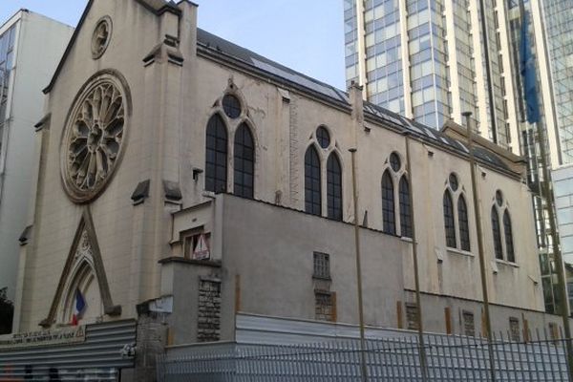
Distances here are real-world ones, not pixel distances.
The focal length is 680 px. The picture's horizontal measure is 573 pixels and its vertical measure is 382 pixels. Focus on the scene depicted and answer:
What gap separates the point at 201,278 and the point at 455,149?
85.6ft

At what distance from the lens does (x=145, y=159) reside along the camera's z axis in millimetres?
27422

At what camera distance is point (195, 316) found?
22766 mm

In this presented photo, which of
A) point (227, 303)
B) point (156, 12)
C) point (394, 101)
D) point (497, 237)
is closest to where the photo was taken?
point (227, 303)

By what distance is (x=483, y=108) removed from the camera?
77.9 metres

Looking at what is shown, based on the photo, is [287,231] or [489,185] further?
[489,185]

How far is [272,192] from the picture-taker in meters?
31.3

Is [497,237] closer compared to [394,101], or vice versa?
[497,237]

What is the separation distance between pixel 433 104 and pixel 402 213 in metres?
38.3

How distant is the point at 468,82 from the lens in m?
78.2

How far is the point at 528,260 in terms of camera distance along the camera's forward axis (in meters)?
48.4

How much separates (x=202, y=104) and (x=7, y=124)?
62.7 ft

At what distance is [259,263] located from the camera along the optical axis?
2509 cm

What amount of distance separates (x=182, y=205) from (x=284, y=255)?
451 cm

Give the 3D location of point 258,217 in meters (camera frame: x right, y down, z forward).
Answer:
(-1.06, 0.99, 25.52)

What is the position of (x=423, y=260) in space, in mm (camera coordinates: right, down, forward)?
(7803, 3942, 38656)

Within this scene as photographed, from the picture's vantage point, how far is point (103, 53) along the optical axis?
33.1m

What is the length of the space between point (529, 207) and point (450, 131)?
885 cm

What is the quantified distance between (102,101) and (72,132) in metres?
3.13

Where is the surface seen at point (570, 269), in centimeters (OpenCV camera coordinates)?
(2465, 684, 5891)

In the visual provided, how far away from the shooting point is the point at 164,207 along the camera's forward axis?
26.3 m

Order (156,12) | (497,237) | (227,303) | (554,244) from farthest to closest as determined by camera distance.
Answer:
1. (497,237)
2. (156,12)
3. (227,303)
4. (554,244)

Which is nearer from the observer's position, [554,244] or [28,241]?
[554,244]
